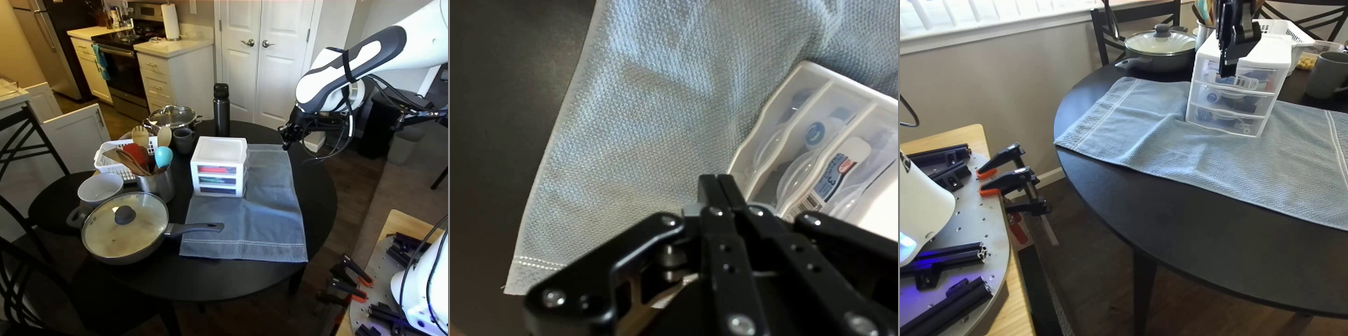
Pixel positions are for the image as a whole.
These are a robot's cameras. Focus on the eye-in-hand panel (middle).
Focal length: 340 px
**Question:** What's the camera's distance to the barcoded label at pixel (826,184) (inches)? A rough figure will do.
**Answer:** 11 in

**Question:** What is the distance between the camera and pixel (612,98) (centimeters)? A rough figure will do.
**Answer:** 33 cm

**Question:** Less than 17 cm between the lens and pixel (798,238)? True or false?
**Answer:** True

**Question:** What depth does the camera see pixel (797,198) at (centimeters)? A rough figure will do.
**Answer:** 30 cm

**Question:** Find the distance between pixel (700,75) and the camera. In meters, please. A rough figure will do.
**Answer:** 0.34 m

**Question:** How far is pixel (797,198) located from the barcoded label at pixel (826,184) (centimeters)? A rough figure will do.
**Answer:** 3 cm

